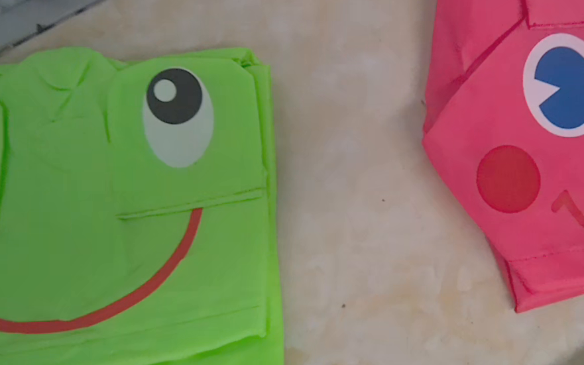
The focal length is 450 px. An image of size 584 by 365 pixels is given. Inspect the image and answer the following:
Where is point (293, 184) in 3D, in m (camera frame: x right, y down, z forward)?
(0.004, 0.002, 0.263)

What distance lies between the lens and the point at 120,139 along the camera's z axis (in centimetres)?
26.5

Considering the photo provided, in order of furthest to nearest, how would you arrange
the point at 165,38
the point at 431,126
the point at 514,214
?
the point at 165,38 > the point at 431,126 > the point at 514,214

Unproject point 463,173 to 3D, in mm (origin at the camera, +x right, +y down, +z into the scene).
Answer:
(91, -4, 222)

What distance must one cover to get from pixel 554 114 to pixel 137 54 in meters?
0.246

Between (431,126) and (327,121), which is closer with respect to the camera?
(431,126)

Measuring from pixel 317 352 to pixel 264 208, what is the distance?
77 mm

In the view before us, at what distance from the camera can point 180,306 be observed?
0.242 meters

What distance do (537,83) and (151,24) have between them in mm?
231

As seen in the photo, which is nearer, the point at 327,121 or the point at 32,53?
the point at 327,121

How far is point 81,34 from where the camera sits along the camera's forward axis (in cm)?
31.7

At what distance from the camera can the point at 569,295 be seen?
204 millimetres

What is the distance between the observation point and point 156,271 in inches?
9.77

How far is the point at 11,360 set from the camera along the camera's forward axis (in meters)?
0.259

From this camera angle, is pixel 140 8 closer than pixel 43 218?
No

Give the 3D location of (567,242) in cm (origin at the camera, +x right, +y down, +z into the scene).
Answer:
(14.3, 2.9, 20.4)

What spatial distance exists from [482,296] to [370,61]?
144 millimetres

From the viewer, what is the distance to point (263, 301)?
9.24 inches

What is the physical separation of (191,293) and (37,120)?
12.0cm

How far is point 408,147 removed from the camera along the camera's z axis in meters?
0.250

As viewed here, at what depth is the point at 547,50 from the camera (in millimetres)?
222

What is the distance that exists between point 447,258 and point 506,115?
0.081 m

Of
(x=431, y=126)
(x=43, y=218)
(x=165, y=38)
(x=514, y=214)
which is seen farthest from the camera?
(x=165, y=38)
